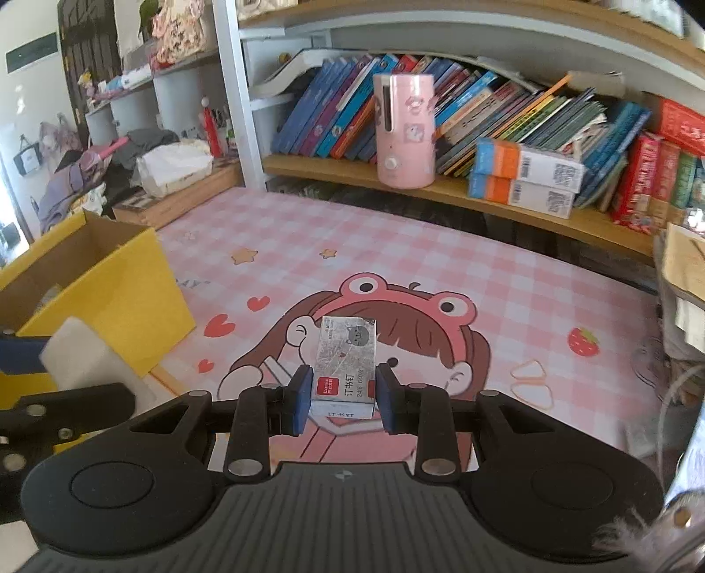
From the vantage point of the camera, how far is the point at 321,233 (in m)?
0.439

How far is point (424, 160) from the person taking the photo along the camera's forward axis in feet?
1.362

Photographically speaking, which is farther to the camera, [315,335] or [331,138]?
[331,138]

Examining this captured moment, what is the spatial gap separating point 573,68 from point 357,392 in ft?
2.058

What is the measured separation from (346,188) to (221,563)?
649mm

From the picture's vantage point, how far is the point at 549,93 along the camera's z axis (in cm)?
30.4

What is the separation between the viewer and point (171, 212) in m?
0.526

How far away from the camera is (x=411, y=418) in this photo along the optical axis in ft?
0.314

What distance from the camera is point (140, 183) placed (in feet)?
1.599

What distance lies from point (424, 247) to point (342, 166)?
0.786ft

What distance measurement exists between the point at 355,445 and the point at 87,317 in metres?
0.230

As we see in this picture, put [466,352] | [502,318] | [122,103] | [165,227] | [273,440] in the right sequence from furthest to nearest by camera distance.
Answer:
[122,103] → [165,227] → [502,318] → [466,352] → [273,440]

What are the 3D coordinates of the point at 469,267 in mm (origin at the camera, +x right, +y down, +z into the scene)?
(147, -30, 356)

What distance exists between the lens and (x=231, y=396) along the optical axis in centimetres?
25.1

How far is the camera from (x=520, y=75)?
327 mm

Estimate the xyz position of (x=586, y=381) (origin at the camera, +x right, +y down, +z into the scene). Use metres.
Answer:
(0.214, 0.076, 0.222)

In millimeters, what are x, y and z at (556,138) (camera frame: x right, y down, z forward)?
(293, -212, 342)

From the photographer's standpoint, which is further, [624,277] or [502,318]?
[624,277]

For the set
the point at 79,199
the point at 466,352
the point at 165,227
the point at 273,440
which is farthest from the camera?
the point at 79,199

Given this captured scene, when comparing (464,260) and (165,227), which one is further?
(165,227)

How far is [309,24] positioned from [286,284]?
49.8cm

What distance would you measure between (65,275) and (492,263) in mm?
569

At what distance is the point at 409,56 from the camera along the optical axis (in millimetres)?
395
